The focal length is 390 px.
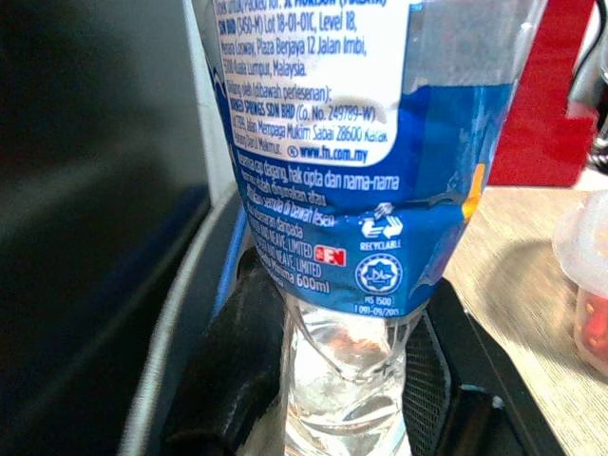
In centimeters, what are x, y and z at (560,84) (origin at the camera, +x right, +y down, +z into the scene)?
(23.7, -13.6, 35.4)

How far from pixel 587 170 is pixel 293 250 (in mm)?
496

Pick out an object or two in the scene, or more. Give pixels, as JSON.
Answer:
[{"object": "water bottle", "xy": [332, 190]}]

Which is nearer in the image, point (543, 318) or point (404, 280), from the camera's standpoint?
point (404, 280)

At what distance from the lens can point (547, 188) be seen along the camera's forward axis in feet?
1.247

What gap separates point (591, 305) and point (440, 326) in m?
0.159

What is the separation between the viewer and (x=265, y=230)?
67 millimetres

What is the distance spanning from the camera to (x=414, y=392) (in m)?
0.076

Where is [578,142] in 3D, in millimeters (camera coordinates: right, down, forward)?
(268, -86, 373)

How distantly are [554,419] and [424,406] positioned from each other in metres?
0.132

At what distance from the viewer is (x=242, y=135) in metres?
0.062

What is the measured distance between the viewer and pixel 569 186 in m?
0.394

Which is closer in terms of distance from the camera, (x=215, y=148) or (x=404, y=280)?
(x=404, y=280)

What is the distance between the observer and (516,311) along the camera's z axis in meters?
0.217

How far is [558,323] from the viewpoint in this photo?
8.16 inches

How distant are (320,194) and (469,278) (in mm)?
217

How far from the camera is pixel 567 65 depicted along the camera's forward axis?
0.348 m

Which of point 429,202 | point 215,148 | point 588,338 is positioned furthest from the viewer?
point 215,148
